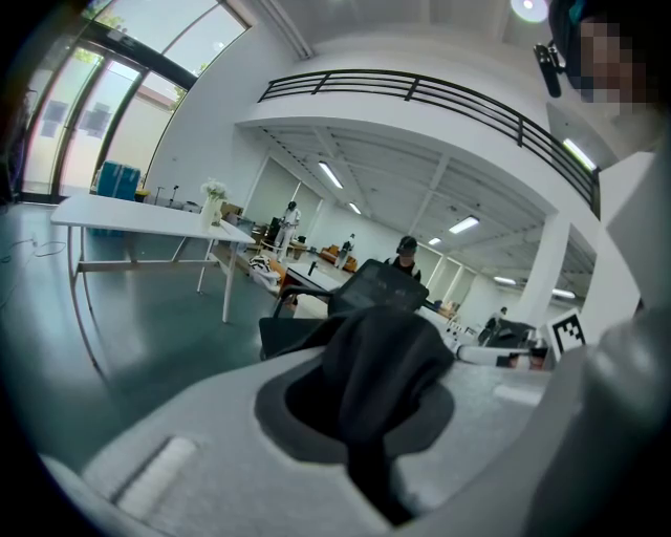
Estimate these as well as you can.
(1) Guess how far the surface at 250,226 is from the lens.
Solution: about 3.447 metres
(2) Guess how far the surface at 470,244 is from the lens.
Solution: about 4.065 metres
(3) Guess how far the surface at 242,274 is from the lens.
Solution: about 2.071 metres
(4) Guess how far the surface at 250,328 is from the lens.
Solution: about 1.220 metres
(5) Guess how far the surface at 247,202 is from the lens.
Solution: about 3.650 metres
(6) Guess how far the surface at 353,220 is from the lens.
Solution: about 5.447 metres
